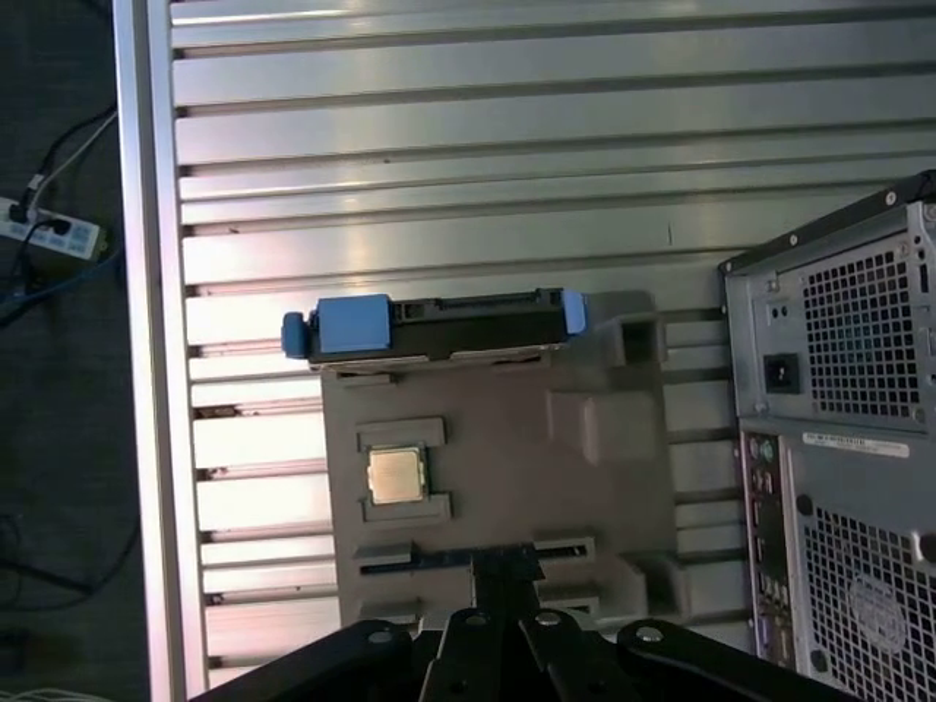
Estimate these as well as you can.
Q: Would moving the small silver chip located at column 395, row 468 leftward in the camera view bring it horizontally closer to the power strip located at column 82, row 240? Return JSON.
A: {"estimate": "yes"}
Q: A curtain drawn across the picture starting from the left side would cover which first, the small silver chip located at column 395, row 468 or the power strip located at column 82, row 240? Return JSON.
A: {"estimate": "the power strip"}
